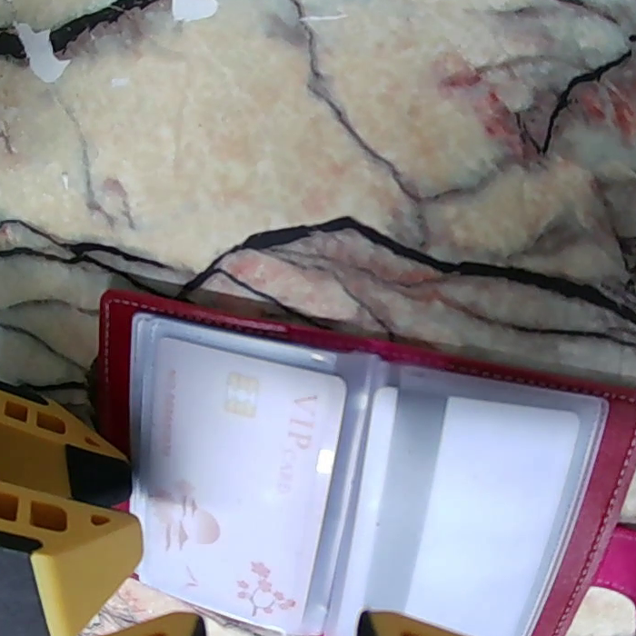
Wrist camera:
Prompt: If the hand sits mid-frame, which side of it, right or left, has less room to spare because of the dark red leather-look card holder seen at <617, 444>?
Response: right

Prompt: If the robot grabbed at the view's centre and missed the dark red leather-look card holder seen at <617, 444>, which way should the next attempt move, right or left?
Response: right

